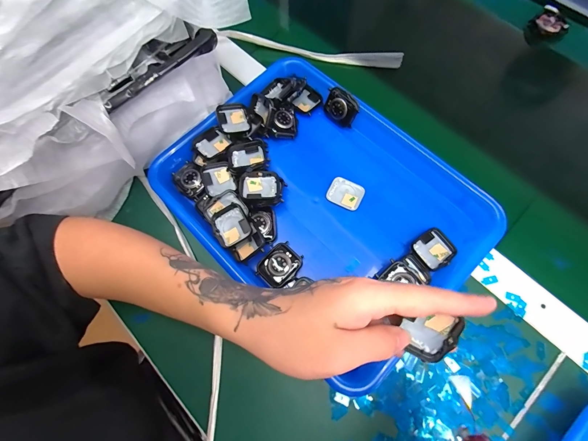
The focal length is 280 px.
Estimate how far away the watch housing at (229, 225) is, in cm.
30.3
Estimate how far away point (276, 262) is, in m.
0.29
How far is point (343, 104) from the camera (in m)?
0.34
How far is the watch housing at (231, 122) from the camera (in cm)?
33.4
